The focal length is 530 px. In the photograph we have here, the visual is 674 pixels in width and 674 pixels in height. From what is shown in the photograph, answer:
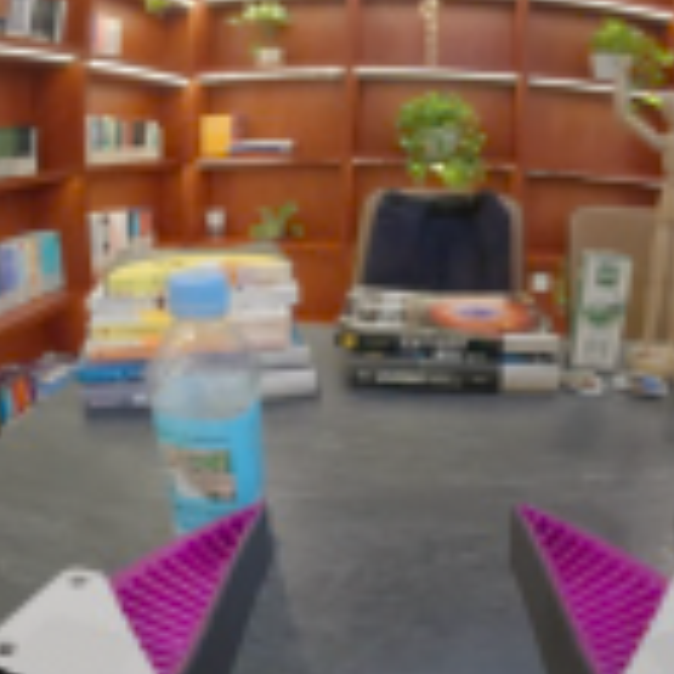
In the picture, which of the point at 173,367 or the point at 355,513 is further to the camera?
the point at 355,513

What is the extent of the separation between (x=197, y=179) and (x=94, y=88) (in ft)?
2.582

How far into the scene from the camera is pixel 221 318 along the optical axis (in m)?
0.281

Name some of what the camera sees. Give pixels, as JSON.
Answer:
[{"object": "water bottle", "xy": [209, 422]}]

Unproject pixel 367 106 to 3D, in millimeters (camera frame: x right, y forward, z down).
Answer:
(131, 2387, -1108)

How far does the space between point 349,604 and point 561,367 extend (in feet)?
1.326

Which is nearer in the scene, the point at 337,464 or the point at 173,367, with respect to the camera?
the point at 173,367

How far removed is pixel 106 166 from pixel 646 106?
250.9 centimetres

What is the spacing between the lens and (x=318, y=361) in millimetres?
595

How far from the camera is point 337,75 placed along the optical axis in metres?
2.285

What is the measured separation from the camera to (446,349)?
54.5cm

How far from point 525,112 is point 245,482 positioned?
230.9cm

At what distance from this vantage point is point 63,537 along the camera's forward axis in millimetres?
296

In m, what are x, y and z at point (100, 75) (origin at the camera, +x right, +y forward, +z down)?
(-1.033, 1.887, -1.075)

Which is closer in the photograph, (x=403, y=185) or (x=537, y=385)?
(x=537, y=385)

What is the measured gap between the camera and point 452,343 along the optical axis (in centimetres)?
54.6

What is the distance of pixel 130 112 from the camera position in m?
2.278

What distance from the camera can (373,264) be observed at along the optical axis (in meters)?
1.167
